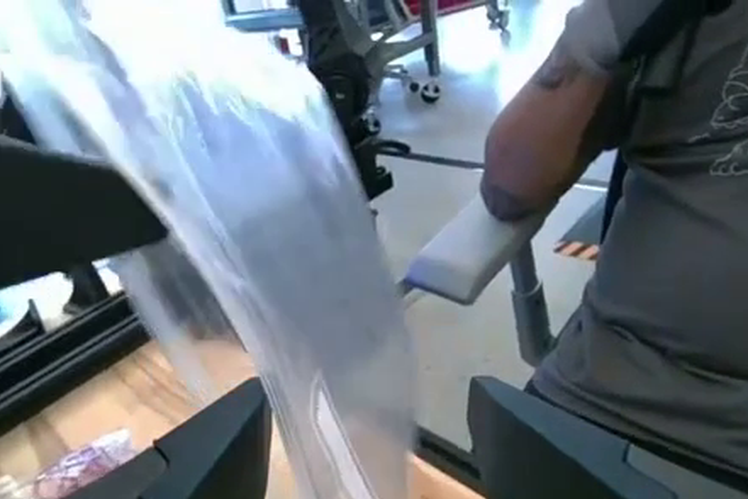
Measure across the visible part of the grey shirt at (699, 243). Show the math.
Actual span ≈ 39.2 cm
Endpoints: (699, 33), (699, 457)
Span in pixels = 457 − 33 = 424 px
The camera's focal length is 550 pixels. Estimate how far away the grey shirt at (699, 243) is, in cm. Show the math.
Distance = focal length × actual span / span in pixels = 550 × 39.2 / 424 = 50.8 cm
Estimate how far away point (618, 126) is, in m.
0.588
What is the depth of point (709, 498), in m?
0.061
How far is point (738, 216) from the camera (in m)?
0.482
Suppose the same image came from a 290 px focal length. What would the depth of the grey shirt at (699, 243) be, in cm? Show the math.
Distance = focal length × actual span / span in pixels = 290 × 39.2 / 424 = 26.8 cm
